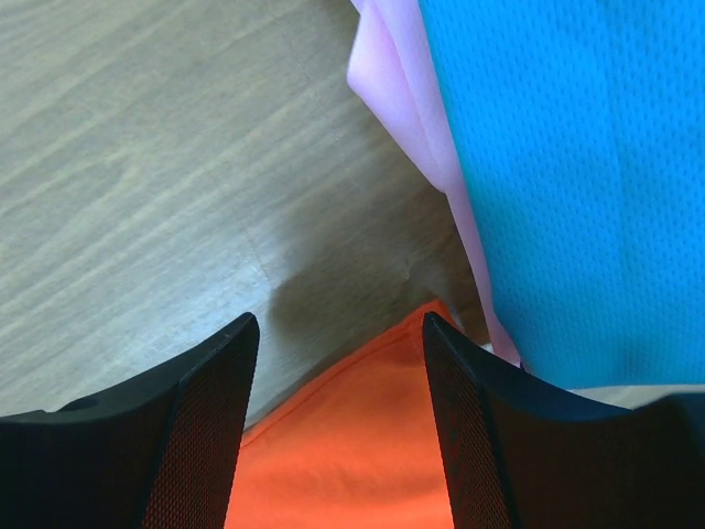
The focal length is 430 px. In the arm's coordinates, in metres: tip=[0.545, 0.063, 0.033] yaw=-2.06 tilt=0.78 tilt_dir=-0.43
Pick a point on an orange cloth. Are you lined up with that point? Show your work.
Orange cloth: at (346, 457)
Spot straight below the gripper: (341, 315)
Gap right in the picture ≈ 0.000 m
Gap up in the picture ≈ -0.058 m
Picture right, in the arm's axes = (cos(yaw), sin(yaw)) = (cos(-2.06), sin(-2.06)) = (-0.470, -0.883)
Picture up, in the arm's axes = (-sin(yaw), cos(yaw)) = (0.883, -0.470)
Move = gap right · picture right + gap up · picture up = 0.000 · (-0.470, -0.883) + (-0.058) · (0.883, -0.470) = (-0.051, 0.027) m
Target = tip + move = (0.545, 0.063) + (-0.051, 0.027) = (0.494, 0.090) m
Length of the move = √((-0.051)² + 0.027²) = 0.058 m
Lined up (within 0.02 m)? 0.058 ≥ 0.02, so no
